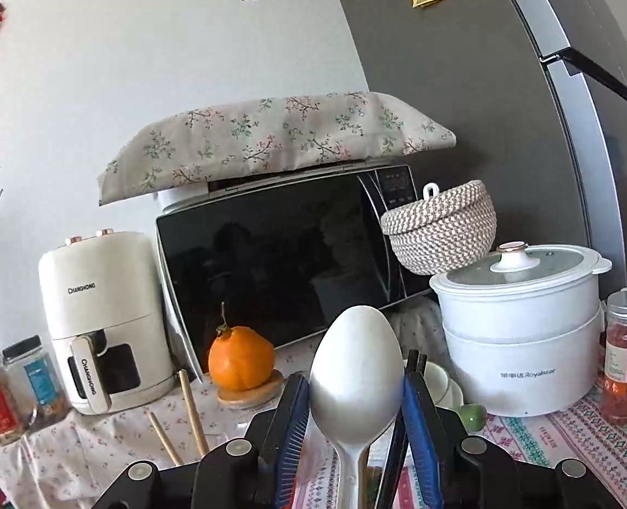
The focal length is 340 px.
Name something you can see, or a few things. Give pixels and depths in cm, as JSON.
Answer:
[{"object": "air fryer", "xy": [103, 317], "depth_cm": 45.7}, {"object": "white cooker", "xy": [520, 334], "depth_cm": 29.5}, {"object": "microwave", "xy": [290, 263], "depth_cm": 51.7}]

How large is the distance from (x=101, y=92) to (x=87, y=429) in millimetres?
797

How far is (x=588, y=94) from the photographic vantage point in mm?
368

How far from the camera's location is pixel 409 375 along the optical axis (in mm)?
108

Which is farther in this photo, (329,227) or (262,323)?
(329,227)

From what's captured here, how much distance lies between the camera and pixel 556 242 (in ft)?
1.653

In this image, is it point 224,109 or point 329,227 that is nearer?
point 224,109

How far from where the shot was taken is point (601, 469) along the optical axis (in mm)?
183

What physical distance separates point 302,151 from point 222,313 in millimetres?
272

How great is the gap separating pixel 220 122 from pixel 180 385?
43.9cm

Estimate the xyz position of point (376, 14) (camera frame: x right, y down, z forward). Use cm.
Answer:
(15.0, -69.5, 77.8)

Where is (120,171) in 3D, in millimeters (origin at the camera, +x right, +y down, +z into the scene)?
(-253, -114, 383)

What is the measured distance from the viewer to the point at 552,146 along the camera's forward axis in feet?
1.532

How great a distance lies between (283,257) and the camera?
513 mm

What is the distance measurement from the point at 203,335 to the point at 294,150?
306 millimetres

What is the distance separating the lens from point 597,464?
192 millimetres

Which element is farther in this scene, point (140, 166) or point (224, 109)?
point (224, 109)

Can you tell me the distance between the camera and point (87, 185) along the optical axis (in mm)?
681
